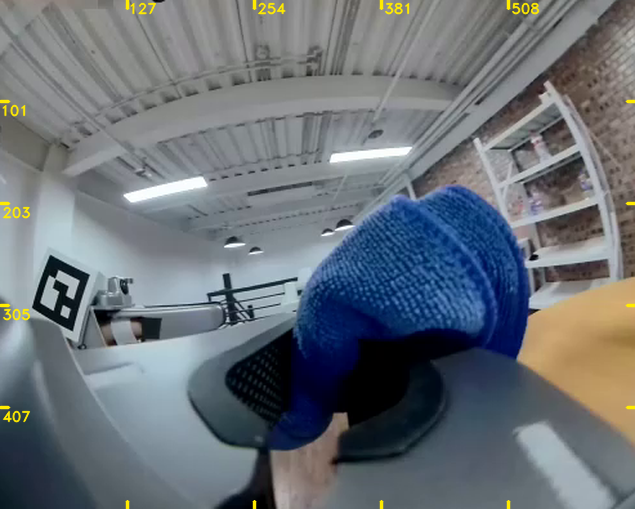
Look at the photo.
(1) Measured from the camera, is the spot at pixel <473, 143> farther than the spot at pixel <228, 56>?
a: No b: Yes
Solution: b
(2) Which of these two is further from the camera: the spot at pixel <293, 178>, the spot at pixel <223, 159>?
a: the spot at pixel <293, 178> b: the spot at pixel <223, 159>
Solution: a
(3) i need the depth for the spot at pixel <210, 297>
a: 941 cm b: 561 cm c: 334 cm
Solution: c
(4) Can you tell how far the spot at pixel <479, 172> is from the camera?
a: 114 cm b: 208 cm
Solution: b
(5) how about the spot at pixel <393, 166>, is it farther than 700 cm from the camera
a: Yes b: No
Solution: b
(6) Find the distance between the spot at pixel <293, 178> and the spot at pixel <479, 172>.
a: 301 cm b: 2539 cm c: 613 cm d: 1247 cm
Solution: a
